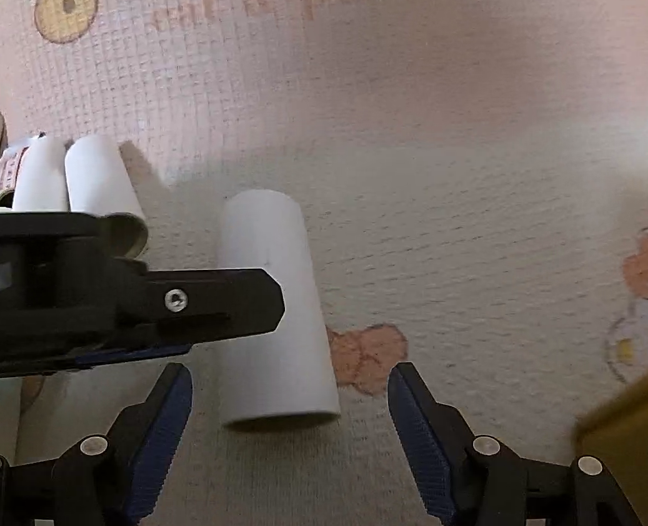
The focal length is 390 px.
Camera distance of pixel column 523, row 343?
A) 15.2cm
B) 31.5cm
A)

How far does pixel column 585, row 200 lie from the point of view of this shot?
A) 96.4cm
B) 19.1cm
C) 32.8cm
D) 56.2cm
B)

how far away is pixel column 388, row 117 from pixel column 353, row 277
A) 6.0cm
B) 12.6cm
B)

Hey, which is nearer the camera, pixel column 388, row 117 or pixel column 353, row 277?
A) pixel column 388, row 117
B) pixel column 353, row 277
B)

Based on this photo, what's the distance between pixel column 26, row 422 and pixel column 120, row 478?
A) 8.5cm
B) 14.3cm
B)

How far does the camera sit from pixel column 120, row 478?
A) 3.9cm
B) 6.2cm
B)

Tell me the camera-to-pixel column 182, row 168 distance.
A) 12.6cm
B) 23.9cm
B)

